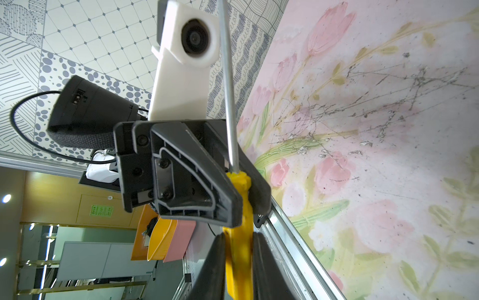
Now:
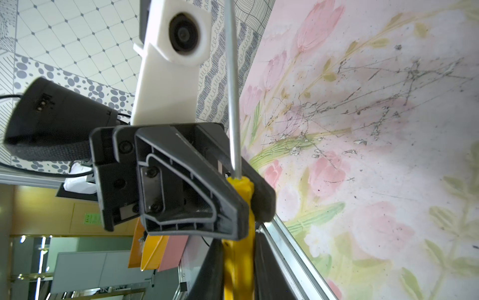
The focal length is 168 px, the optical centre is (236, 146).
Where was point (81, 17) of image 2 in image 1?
[103, 16]
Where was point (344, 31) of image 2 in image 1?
[354, 37]
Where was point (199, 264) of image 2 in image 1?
[203, 257]
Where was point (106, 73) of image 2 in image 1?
[123, 70]
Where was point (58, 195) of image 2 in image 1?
[80, 182]
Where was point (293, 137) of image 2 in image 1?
[300, 137]
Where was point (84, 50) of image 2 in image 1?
[104, 47]
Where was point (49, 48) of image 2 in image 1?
[72, 45]
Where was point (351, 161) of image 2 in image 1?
[357, 161]
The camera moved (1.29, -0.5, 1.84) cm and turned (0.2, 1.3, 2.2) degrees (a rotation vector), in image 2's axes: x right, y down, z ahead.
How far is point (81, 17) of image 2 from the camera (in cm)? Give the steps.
Same point in image 1: (103, 16)
Lens distortion: small, but non-square pixels can throw off triangulation
Estimated depth ~ 43.8 cm
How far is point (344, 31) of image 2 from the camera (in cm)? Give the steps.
Same point in image 1: (354, 37)
Lens distortion: small, but non-square pixels can throw off triangulation
Estimated depth ~ 30.8 cm
